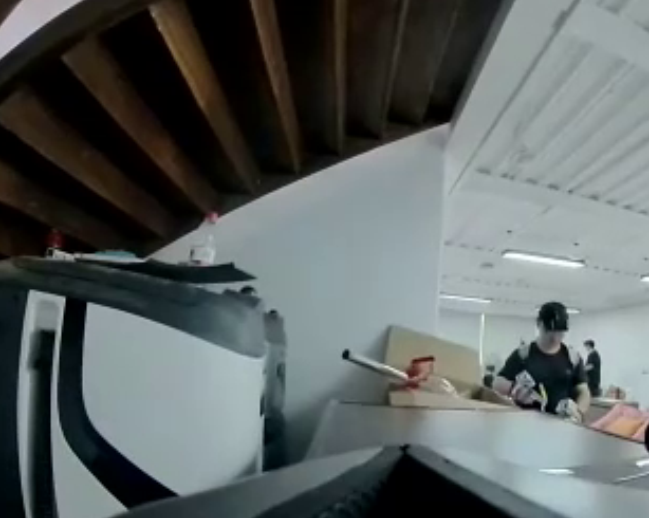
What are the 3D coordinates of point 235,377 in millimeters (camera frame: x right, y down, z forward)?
(-159, 200, 540)

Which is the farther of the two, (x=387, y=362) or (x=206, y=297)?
(x=387, y=362)

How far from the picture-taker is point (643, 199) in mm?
2333

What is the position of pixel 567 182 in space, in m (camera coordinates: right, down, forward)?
(2.285, -0.812, 2.499)

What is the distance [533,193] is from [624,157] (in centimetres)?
93.2

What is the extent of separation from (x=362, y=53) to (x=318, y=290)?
121.4 cm

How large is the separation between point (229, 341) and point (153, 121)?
108.4 centimetres

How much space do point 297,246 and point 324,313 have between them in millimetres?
411

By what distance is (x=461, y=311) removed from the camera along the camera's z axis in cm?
482.1

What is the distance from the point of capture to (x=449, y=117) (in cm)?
200.3

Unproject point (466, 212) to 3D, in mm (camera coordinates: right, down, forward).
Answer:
(1568, -558, 3365)

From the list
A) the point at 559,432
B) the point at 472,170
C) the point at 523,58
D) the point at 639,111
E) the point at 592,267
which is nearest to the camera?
the point at 559,432

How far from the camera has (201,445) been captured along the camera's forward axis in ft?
1.50

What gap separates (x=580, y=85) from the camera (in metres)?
1.50

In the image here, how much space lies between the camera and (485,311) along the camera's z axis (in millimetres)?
4847

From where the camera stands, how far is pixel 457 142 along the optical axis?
201.0cm

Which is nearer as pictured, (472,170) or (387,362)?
(387,362)

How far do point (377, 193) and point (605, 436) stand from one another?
5.590 ft

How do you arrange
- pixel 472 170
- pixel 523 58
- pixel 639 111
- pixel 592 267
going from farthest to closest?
pixel 592 267 > pixel 472 170 > pixel 639 111 > pixel 523 58

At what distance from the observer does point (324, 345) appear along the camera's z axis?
172.9cm

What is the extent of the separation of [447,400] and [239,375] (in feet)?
2.48

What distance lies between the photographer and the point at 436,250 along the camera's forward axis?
1884 mm
